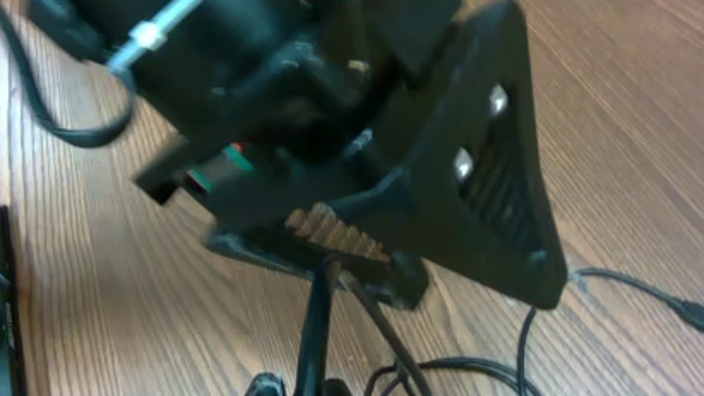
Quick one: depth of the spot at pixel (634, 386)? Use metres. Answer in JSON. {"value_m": 0.41}
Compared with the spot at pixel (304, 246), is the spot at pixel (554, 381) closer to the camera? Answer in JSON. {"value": false}
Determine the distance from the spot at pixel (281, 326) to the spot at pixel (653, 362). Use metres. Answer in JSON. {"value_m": 0.28}
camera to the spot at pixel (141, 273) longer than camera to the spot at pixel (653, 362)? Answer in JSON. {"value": true}
